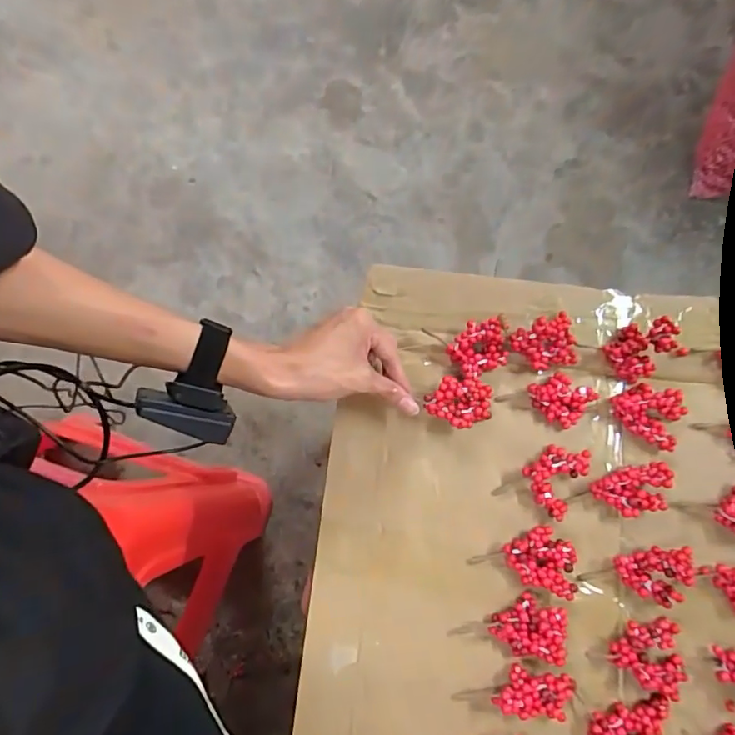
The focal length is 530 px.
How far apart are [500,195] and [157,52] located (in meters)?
0.776

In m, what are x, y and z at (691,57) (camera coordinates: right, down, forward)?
(0.706, -0.677, 1.164)

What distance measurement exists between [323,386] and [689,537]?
353 mm

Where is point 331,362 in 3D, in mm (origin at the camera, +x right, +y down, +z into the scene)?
(-28, -4, 419)

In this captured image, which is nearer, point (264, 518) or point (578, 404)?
point (578, 404)

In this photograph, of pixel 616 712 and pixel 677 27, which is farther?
pixel 677 27

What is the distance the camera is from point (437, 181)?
108.0 centimetres

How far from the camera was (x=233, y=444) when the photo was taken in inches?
37.57

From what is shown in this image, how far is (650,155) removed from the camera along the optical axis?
1.107 metres

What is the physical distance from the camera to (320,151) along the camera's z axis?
1093mm

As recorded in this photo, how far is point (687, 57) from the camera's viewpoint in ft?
3.822

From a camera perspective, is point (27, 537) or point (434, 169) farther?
point (434, 169)

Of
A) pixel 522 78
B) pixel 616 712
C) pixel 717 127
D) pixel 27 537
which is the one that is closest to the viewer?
pixel 27 537

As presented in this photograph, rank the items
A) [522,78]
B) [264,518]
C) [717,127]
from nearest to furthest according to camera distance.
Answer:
1. [264,518]
2. [717,127]
3. [522,78]

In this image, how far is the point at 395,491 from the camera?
481 mm

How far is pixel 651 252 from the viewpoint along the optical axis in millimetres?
1059

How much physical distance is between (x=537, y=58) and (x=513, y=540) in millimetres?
1095

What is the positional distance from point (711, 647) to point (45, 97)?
1.388 metres

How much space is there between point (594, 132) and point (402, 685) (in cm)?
110.1

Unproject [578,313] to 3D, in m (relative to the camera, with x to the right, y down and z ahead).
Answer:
(0.203, -0.052, 0.513)

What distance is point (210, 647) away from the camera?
0.884m

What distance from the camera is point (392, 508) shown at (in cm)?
47.8

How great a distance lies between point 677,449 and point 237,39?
1.223 metres
